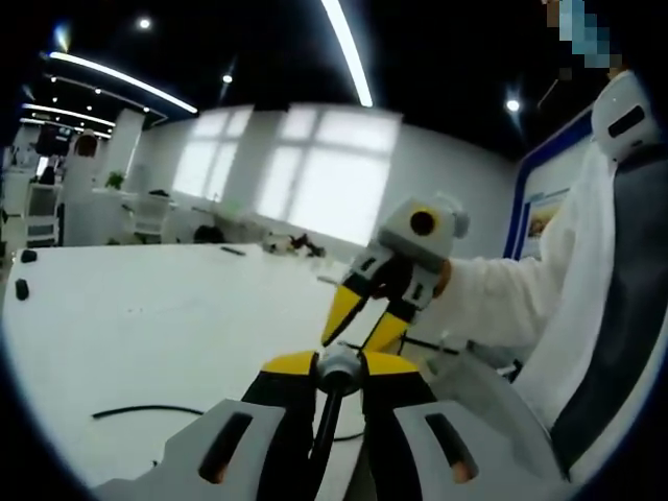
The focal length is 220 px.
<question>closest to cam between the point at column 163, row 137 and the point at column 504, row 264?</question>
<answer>point at column 504, row 264</answer>
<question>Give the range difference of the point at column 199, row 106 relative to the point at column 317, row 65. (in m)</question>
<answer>0.96</answer>
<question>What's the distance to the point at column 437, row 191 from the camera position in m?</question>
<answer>2.25</answer>
